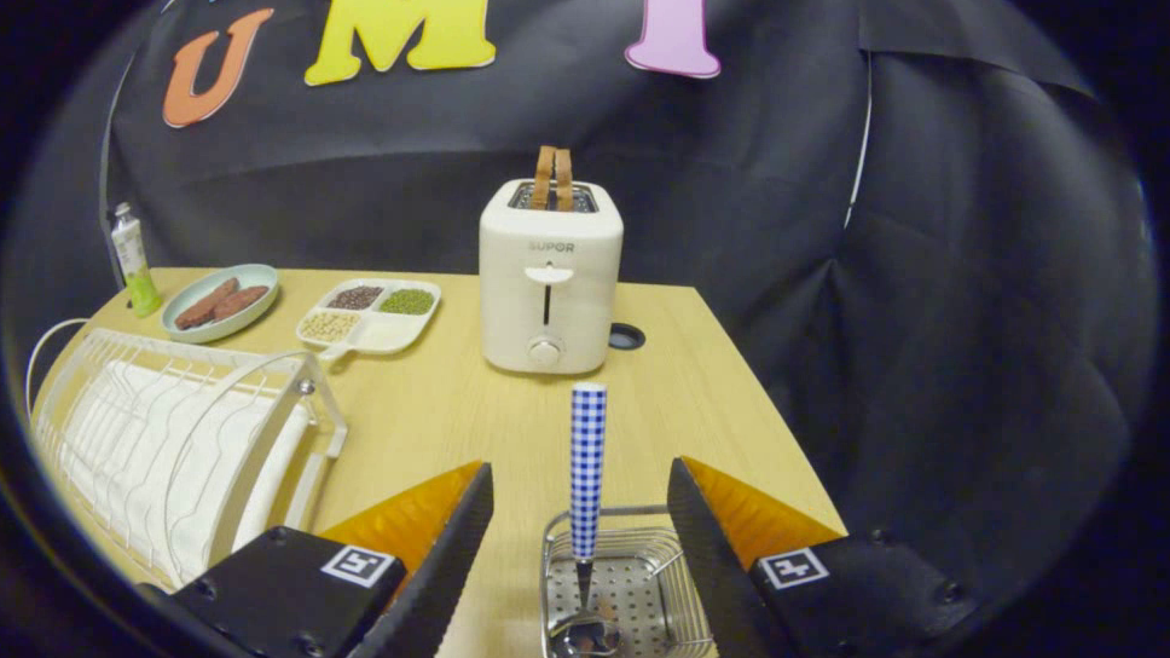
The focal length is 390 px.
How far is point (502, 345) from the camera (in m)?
0.34
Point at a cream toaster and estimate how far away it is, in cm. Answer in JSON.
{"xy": [546, 248], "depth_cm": 29.3}
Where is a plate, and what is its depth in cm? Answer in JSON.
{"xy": [256, 275], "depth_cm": 45.5}
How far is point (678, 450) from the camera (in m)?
0.29
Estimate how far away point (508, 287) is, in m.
0.31
